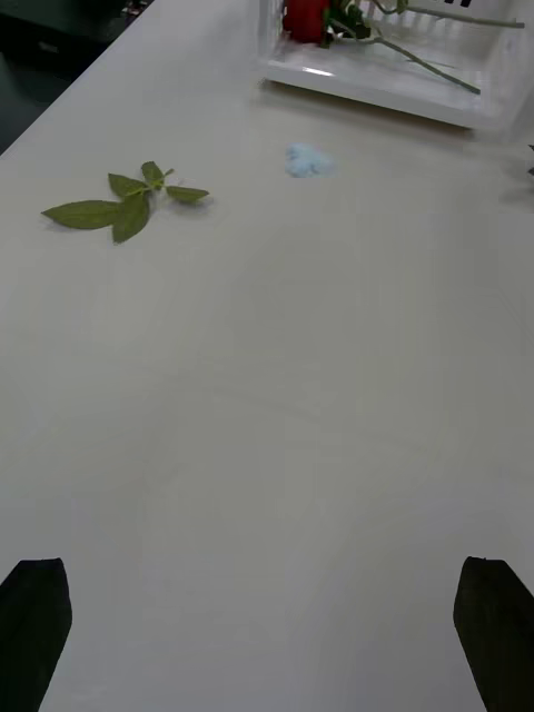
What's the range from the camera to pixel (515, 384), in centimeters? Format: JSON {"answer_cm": 39.0}
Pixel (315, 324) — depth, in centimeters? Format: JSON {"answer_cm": 40.2}
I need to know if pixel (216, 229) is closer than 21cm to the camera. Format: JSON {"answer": false}
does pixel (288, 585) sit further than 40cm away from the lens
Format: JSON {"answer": false}
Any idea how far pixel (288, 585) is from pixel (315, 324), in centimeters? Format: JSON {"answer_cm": 21.7}
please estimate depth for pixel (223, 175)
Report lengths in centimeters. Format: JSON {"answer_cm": 49.8}
